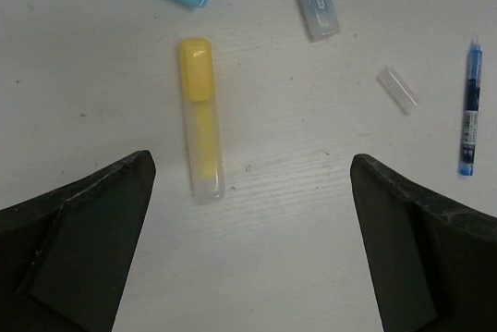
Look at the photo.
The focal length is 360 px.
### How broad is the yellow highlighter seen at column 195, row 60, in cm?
About 2.3cm across.

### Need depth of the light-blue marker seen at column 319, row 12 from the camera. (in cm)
27.7cm, roughly.

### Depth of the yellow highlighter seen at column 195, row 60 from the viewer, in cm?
It's about 25.7cm away.

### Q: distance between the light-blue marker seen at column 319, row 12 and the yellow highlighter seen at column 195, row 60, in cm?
I'd say 10.1cm.

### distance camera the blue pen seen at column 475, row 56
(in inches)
The blue pen seen at column 475, row 56 sits about 12.5in away.

